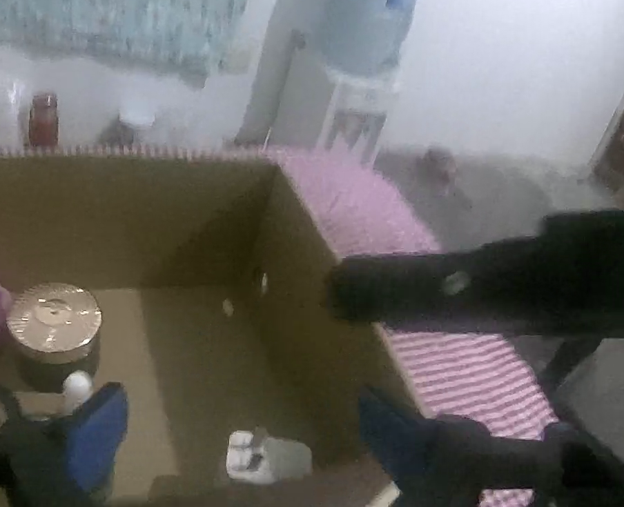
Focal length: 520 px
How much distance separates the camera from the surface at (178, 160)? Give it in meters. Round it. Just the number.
0.3
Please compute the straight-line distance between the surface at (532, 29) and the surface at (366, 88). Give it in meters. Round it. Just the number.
1.0
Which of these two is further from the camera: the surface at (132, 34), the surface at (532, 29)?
surface at (532, 29)
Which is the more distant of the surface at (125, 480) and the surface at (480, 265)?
surface at (125, 480)
